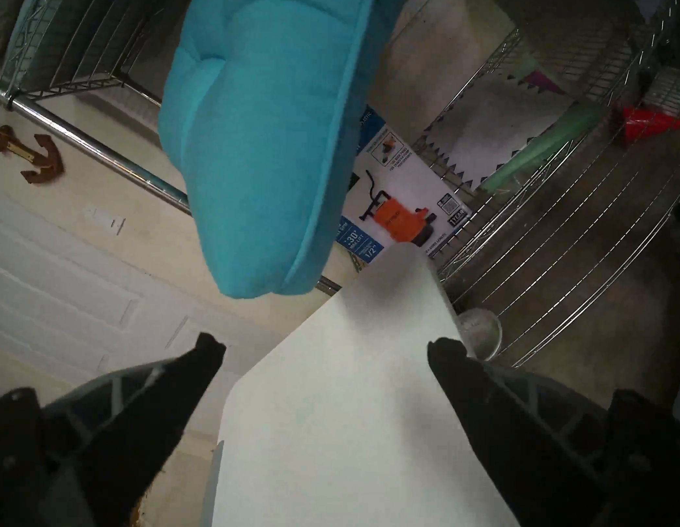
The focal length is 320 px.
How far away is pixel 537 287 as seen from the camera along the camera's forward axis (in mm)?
876

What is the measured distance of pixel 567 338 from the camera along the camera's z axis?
0.787m

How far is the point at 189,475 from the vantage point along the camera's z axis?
1479 millimetres

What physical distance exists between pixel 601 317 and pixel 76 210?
151.8cm

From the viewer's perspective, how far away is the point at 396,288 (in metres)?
0.370

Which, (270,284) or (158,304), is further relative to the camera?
(158,304)

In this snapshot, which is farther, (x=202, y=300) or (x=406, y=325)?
(x=202, y=300)

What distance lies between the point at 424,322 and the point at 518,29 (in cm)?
99.5

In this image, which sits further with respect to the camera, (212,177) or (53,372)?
(53,372)

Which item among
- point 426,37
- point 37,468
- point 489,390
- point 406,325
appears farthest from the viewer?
point 426,37

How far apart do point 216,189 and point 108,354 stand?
1429 millimetres

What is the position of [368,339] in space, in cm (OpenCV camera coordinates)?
(3.3, 8.6, 36.3)

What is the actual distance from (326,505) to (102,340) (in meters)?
1.305

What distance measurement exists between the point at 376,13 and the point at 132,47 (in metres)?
0.809

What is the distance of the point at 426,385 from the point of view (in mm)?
269

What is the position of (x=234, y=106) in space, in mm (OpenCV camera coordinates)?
(-57, -86, 164)

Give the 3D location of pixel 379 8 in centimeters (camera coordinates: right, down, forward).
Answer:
(2.0, -12.4, 14.2)

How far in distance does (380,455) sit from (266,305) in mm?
978

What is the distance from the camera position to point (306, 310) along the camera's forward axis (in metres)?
1.239

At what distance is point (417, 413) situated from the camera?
261 millimetres

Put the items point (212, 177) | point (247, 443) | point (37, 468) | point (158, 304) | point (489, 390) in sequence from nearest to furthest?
1. point (37, 468)
2. point (489, 390)
3. point (212, 177)
4. point (247, 443)
5. point (158, 304)

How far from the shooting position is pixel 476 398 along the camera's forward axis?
0.279ft

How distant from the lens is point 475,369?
0.088 metres
